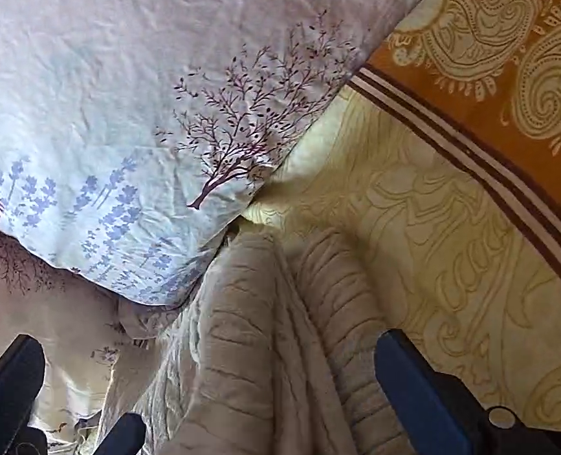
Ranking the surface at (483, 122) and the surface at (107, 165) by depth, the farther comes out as the surface at (107, 165).
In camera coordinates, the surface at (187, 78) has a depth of 179 millimeters.
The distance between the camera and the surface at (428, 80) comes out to 177 millimeters.
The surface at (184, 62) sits 172 millimeters from the camera.
